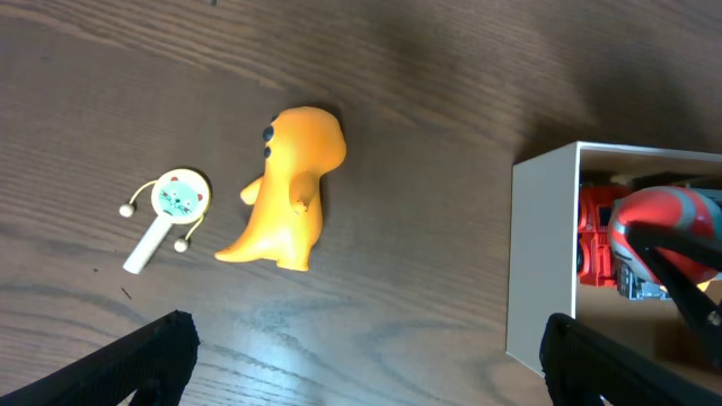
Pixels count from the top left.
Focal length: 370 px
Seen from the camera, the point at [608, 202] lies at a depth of 316 millimetres.
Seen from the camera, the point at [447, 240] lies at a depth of 360 millimetres.
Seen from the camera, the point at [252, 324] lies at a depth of 337 millimetres.
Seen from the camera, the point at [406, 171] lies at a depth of 361 millimetres.
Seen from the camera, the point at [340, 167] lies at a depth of 355 millimetres.
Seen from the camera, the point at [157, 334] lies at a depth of 82 millimetres.
